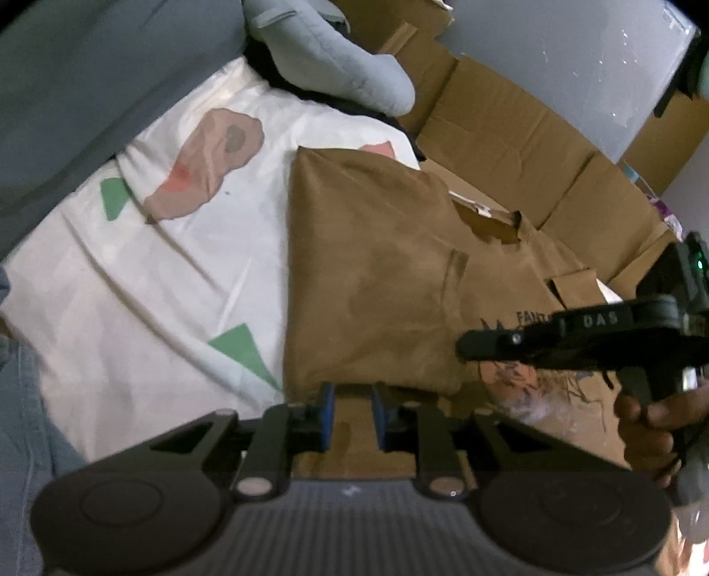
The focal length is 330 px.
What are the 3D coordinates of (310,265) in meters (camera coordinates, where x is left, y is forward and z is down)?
(0.027, 0.237, -0.032)

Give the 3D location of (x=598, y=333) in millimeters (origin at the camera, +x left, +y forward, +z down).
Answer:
(-134, 138, 13)

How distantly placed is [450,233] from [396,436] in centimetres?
30.5

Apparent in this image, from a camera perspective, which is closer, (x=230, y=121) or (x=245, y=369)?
(x=245, y=369)

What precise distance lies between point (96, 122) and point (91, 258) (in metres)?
0.130

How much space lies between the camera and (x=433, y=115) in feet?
1.738

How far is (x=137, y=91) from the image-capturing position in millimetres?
209

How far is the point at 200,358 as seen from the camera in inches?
7.17

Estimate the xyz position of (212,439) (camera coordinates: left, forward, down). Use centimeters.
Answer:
(3.5, 7.6, 3.4)

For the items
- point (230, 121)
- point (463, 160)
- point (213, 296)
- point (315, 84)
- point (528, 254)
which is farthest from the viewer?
point (463, 160)

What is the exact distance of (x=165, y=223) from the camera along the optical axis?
0.776 feet

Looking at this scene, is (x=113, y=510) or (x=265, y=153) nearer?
(x=113, y=510)

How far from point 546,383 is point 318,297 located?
24.8 centimetres

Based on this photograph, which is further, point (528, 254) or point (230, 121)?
point (528, 254)

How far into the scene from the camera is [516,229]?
458mm

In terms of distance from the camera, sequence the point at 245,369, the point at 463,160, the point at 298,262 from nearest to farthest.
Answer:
the point at 245,369, the point at 298,262, the point at 463,160

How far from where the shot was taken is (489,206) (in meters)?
0.555

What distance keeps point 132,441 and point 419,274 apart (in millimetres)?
262

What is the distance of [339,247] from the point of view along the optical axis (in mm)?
258

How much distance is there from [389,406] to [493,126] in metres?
0.590

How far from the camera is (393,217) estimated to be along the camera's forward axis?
1.030 ft

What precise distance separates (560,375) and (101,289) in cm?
43.8

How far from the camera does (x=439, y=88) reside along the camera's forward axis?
0.488m
